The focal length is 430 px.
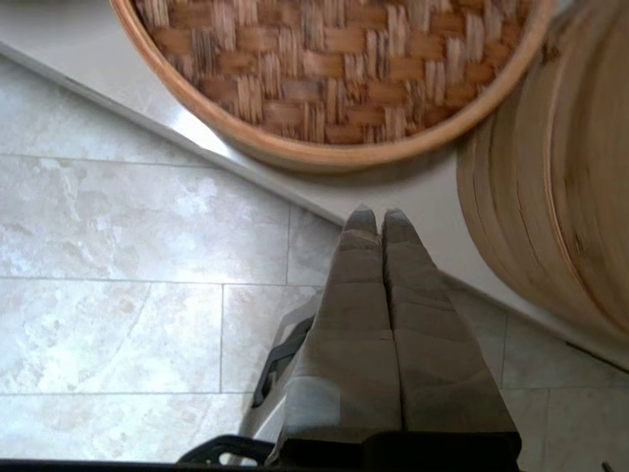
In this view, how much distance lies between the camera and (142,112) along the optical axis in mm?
352

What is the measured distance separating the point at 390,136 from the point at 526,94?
87 mm

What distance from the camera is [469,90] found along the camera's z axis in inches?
10.38

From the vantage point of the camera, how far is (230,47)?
25.2cm

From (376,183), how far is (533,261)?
0.138m

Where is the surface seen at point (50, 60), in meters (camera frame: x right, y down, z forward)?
(-0.208, -0.138, 0.348)

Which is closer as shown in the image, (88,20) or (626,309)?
(626,309)

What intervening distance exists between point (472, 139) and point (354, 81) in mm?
126

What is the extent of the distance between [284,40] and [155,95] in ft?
0.487

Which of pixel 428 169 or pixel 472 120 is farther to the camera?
pixel 428 169

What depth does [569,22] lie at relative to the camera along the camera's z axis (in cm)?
24.3

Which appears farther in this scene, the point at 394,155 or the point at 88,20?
the point at 88,20

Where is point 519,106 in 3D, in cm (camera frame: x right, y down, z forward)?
(13.0, -8.2, 26.1)

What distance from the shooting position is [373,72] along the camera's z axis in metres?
0.256

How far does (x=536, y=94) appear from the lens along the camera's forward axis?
244 mm

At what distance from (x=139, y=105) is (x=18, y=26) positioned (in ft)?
0.352

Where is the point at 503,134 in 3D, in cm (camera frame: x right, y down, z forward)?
(12.8, -6.9, 28.0)

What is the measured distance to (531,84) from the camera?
0.823 feet

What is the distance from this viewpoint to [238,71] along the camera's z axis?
25.4cm

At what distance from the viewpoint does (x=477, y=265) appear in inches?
14.87

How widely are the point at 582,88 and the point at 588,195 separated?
0.054 m
